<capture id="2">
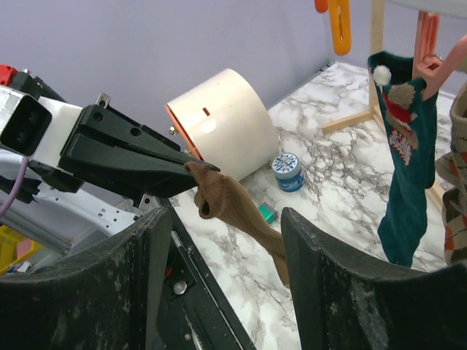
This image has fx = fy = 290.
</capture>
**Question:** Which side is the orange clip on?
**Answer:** right

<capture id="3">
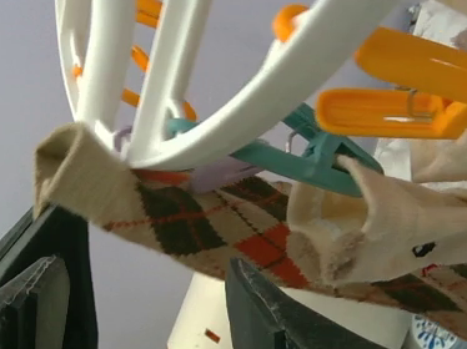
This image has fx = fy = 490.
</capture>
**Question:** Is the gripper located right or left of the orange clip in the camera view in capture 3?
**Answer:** left

